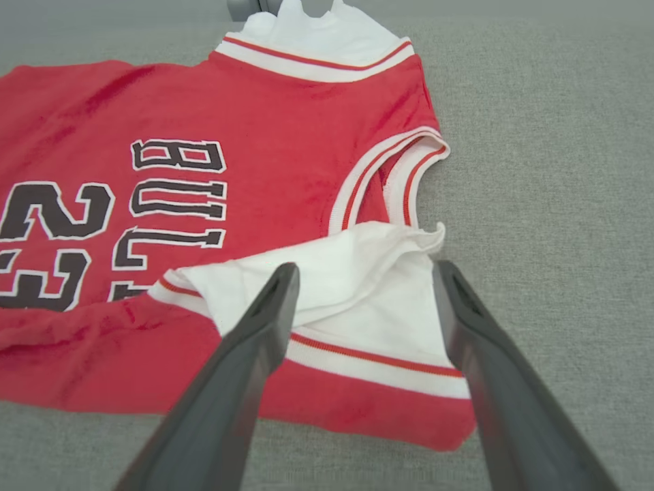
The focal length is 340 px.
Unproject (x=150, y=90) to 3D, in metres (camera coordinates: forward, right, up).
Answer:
(0.263, -0.134, 0.118)

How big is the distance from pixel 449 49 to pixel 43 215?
0.318 meters

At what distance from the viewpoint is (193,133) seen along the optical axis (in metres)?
0.240

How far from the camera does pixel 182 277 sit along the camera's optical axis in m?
0.168

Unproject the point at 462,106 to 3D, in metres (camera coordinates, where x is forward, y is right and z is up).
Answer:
(0.234, 0.098, 0.100)

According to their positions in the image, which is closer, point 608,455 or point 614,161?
point 608,455

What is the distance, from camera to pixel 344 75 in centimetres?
24.3

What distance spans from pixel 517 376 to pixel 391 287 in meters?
0.103

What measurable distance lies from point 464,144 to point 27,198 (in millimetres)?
295

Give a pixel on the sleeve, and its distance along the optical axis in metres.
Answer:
(353,287), 0.166 metres

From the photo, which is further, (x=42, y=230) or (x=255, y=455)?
(x=42, y=230)

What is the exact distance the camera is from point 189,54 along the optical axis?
11.31 inches

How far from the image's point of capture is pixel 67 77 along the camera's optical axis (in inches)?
10.91

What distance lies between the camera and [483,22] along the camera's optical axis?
28.6cm

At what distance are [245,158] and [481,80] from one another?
7.24 inches

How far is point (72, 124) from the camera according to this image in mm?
253

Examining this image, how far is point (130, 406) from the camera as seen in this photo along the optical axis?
0.172 meters

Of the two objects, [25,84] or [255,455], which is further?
[25,84]
